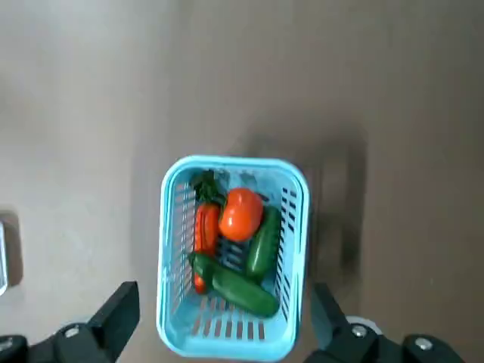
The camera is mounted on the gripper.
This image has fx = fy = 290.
Input: I want to know how far the shopping basket near [176, 302] is from the camera.
A. 43 inches
B. 18 inches
C. 28 inches
Output: B
Input: Find the real distance, not the image one, between the green vegetable near [243, 290] and the tomato near [240, 215].
A. 5 inches
B. 8 inches
C. 14 inches
Output: A
